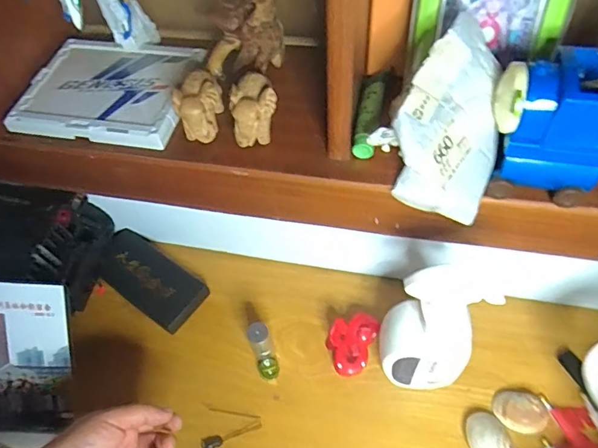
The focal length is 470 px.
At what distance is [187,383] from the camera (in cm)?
59.2

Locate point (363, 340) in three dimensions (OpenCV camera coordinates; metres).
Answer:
(0.075, 0.135, 0.554)

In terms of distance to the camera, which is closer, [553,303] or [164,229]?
[553,303]

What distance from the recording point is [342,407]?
55.6 centimetres

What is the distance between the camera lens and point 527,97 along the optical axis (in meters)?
0.370

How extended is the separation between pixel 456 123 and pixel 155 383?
473 mm

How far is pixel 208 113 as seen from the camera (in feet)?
1.590

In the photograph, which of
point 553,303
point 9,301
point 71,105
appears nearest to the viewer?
point 9,301

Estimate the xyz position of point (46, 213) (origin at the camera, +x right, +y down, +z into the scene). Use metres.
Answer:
(-0.312, -0.013, 0.573)

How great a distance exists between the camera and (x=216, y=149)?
520mm

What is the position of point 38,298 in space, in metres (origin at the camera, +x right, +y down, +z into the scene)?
(-0.270, 0.078, 0.480)

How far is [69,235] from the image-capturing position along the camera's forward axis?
22.59 inches

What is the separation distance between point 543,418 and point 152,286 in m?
0.483

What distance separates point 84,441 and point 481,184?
39.2cm

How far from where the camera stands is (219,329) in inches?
24.71

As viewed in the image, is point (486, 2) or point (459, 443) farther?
point (459, 443)

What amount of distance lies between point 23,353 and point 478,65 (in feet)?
1.738

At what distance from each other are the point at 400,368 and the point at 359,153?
24.1 cm

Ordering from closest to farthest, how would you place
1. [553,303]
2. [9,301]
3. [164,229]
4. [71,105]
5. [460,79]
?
[460,79] < [9,301] < [71,105] < [553,303] < [164,229]

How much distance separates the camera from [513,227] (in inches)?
18.08

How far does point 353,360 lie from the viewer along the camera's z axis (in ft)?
1.806

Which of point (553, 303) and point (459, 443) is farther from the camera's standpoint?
point (553, 303)

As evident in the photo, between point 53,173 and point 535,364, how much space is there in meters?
0.620
